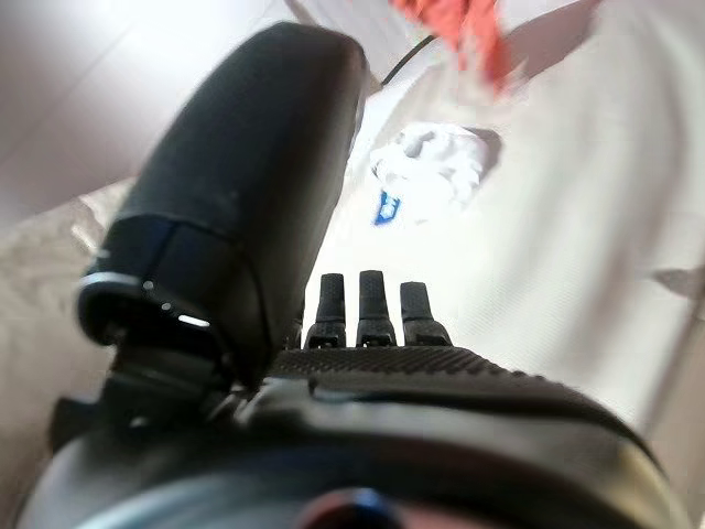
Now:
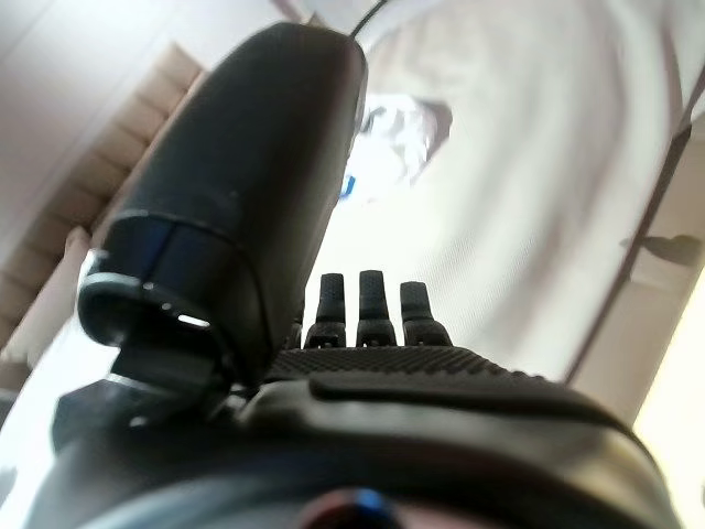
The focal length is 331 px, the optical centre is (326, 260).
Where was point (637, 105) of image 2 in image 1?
[697, 137]
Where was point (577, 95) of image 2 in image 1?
[634, 126]
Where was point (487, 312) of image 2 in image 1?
[544, 343]
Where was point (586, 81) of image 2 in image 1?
[643, 112]
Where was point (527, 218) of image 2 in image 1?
[585, 247]
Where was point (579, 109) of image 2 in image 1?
[637, 140]
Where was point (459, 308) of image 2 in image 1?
[514, 337]
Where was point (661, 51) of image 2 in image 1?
out of view
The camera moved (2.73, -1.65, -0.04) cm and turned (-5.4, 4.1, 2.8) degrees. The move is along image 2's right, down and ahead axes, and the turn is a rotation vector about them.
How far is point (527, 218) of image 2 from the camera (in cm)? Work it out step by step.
Match in image 1: (585, 247)
Lens distortion: small
Corrected for the turn = (585, 247) rotated by (5.4, -4.1, -2.8) degrees = (549, 205)
Shift in x = 549 - 527 = 22 px
Pixels from centre = 549 - 326 = 223 px
Depth = (focal length * move right - pixels from centre * move ahead) / shift = (331 * 2.73 - 223 * (-0.04)) / 22 = (903.63 - (-8.92)) / 22 = 912.55 / 22 = 41.5 cm
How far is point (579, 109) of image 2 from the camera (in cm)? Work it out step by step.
Match in image 1: (637, 140)
Lens distortion: small
Corrected for the turn = (637, 140) rotated by (5.4, -4.1, -2.8) degrees = (600, 98)
Shift in x = 600 - 579 = 21 px
Pixels from centre = 600 - 326 = 274 px
Depth = (focal length * move right - pixels from centre * move ahead) / shift = (331 * 2.73 - 274 * (-0.04)) / 21 = (903.63 - (-10.96)) / 21 = 914.59 / 21 = 43.6 cm
